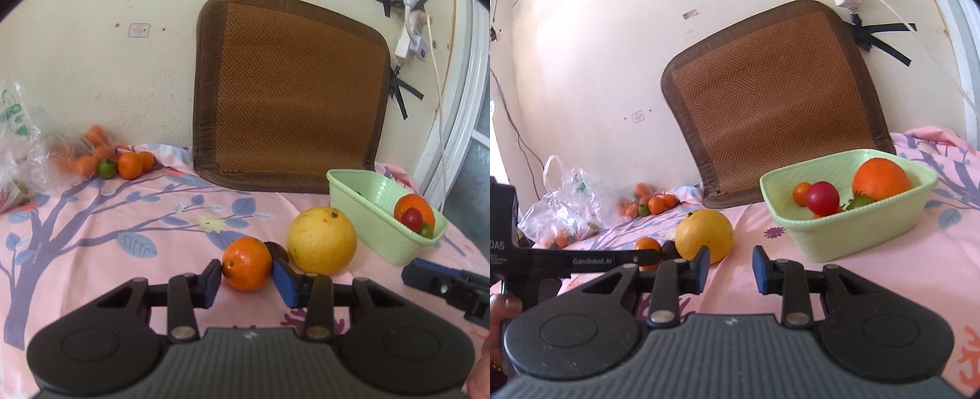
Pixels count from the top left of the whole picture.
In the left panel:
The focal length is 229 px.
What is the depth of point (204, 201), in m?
0.268
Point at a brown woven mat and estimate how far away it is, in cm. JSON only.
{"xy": [291, 92], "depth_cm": 34.2}
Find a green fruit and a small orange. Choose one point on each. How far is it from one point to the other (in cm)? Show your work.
Green fruit: pixel (107, 169), depth ≈ 26.1 cm
Small orange: pixel (247, 264), depth ≈ 14.4 cm
Offset in the image plane ≈ 21.1 cm
Depth offset = 26.1 − 14.4 = 11.7 cm
Total distance = √(offset in the image plane² + depth offset²) = √(21.1² + 11.7²) = 24.1 cm
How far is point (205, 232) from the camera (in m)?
0.216
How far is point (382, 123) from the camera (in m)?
0.413
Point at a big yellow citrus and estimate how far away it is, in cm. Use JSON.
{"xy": [321, 239], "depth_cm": 17.4}
